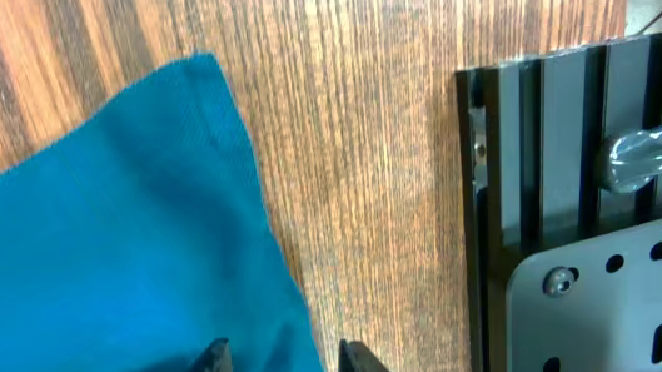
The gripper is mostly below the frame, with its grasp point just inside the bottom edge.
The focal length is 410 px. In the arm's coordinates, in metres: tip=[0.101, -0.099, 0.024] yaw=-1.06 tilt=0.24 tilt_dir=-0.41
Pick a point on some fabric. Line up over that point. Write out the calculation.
Fabric: pixel (100, 262)
Spot straight below the gripper: (273, 287)
Offset right in the image: about -0.050 m
Offset up in the image: about 0.013 m
Image right, in the arm's axes = (cos(yaw), sin(yaw)) = (cos(-1.06), sin(-1.06)) = (0.489, -0.872)
Image up, in the arm's axes = (-sin(yaw), cos(yaw)) = (0.872, 0.489)
Move = offset right * image right + offset up * image up = -0.050 * (0.489, -0.872) + 0.013 * (0.872, 0.489) = (-0.013, 0.050) m
Target = tip + move = (0.101, -0.099) + (-0.013, 0.050) = (0.088, -0.049) m
Length of the move = sqrt((-0.013)^2 + 0.050^2) = 0.052 m
Lined up before the move (within 0.02 m)? 0.052 >= 0.02, so no
